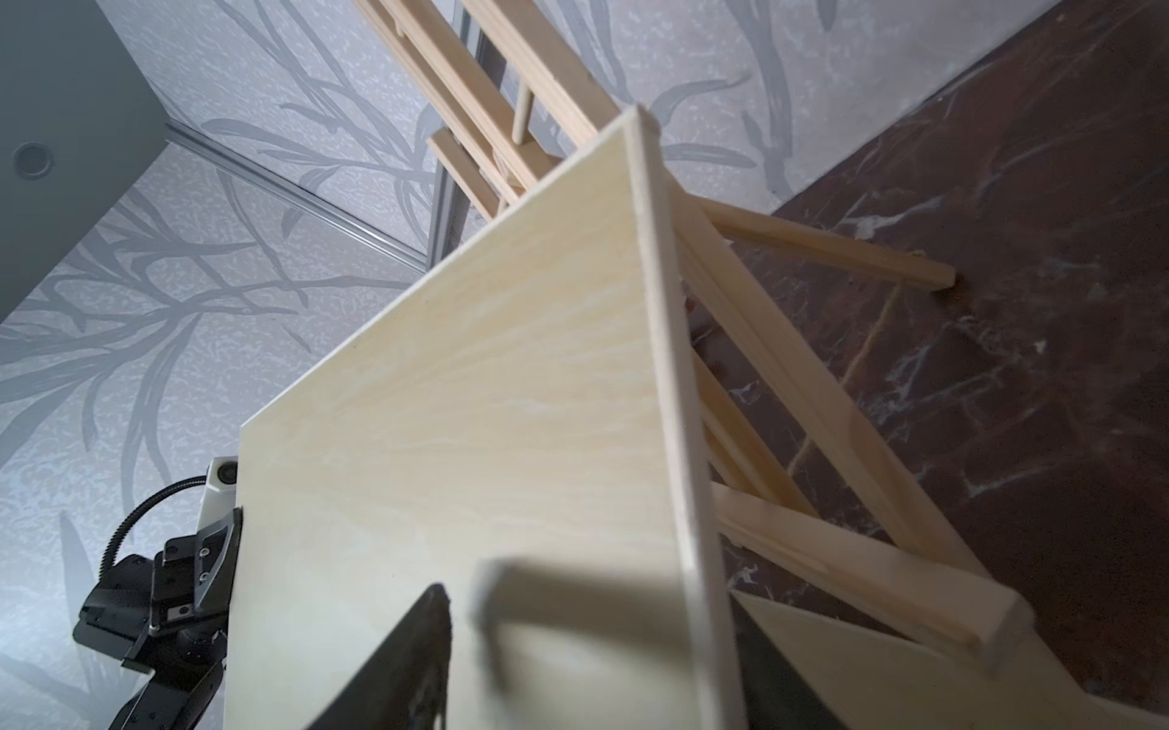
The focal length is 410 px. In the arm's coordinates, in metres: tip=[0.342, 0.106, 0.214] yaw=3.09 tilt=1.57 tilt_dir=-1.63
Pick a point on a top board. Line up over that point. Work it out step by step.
Top board: pixel (489, 437)
Where the gripper would land: (574, 601)
Offset right in the image ≈ 0.016 m (measured parallel to the ground, though from here the point appears left of the landing spot)
Offset up in the image ≈ 0.019 m
Image right, in the arm's axes = (cos(yaw), sin(yaw)) = (cos(3.09), sin(3.09)) = (-0.999, 0.052)
Image up, in the arm's axes = (-sin(yaw), cos(yaw)) = (-0.052, -0.999)
Move = offset right * image right + offset up * image up = 0.016 * (-0.999, 0.052) + 0.019 * (-0.052, -0.999) = (-0.017, -0.018) m
Target = tip + move = (0.342, 0.106) + (-0.017, -0.018) = (0.325, 0.088) m
Distance to move = sqrt((-0.017)^2 + (-0.018)^2) = 0.025 m
Lined up already (within 0.02 m)? 0.025 >= 0.02, so no
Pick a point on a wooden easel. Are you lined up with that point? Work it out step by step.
Wooden easel: pixel (923, 584)
Where the gripper would land: (574, 601)
Offset right in the image ≈ 0.030 m
Offset up in the image ≈ 0.026 m
Image right, in the arm's axes = (cos(yaw), sin(yaw)) = (cos(3.09), sin(3.09)) = (-0.999, 0.052)
Image up, in the arm's axes = (-sin(yaw), cos(yaw)) = (-0.052, -0.999)
Move = offset right * image right + offset up * image up = 0.030 * (-0.999, 0.052) + 0.026 * (-0.052, -0.999) = (-0.031, -0.024) m
Target = tip + move = (0.342, 0.106) + (-0.031, -0.024) = (0.311, 0.082) m
Distance to move = sqrt((-0.031)^2 + (-0.024)^2) = 0.039 m
Lined up (within 0.02 m)? 0.039 >= 0.02, so no
